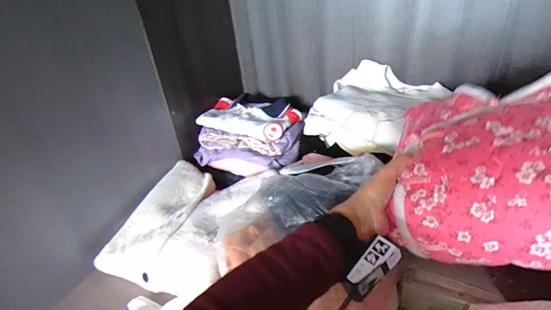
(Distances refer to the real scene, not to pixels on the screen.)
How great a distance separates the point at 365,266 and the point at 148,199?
0.548 metres

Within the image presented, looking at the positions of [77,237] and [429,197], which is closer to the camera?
[429,197]

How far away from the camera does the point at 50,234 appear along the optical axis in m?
0.656

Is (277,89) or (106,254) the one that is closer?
(106,254)

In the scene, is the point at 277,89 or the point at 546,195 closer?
the point at 546,195

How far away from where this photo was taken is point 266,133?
790mm

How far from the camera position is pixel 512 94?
0.438 m

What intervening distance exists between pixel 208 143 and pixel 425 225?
1.907ft

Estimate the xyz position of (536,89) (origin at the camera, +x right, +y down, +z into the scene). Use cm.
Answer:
(34.3, -8.6, 42.6)

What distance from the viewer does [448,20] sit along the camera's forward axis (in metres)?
0.702

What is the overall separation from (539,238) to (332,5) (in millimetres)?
678

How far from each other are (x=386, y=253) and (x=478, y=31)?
591 millimetres

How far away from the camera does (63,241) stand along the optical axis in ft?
2.248

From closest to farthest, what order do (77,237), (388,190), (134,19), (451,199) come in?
(451,199)
(388,190)
(134,19)
(77,237)

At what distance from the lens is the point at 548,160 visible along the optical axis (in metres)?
0.324

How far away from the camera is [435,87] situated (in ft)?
2.459

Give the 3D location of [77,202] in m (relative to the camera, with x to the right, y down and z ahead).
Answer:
(-0.402, 0.097, 0.658)

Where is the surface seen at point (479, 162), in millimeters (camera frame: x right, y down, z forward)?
(227, 9, 362)

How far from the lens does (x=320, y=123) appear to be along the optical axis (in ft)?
2.499

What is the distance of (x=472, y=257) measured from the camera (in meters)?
0.376

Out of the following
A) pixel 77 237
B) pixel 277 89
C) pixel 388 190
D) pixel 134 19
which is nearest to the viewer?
pixel 388 190

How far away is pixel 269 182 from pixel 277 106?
12.97 inches

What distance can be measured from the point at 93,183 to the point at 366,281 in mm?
578
